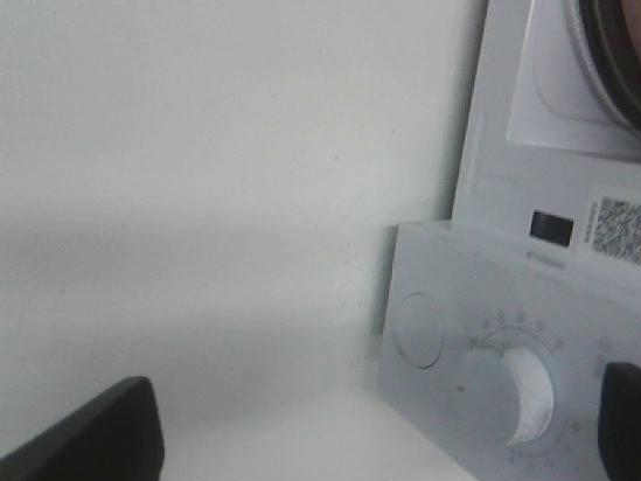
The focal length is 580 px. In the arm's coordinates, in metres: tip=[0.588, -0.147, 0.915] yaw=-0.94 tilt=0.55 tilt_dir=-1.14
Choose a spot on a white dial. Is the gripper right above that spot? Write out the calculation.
White dial: pixel (520, 396)
Where the gripper would land: (172, 187)
Gap right in the image ≈ 0.082 m
Gap up in the image ≈ -0.055 m
Image right, in the arm's axes = (cos(yaw), sin(yaw)) = (cos(-0.94), sin(-0.94)) = (0.590, -0.808)
Image up, in the arm's axes = (-sin(yaw), cos(yaw)) = (0.808, 0.590)
Move = gap right · image right + gap up · image up = 0.082 · (0.590, -0.808) + (-0.055) · (0.808, 0.590) = (0.004, -0.099) m
Target = tip + move = (0.588, -0.147) + (0.004, -0.099) = (0.592, -0.246) m
Length of the move = √(0.004² + (-0.099)²) = 0.099 m
Lined up (within 0.02 m)? 0.099 ≥ 0.02, so no
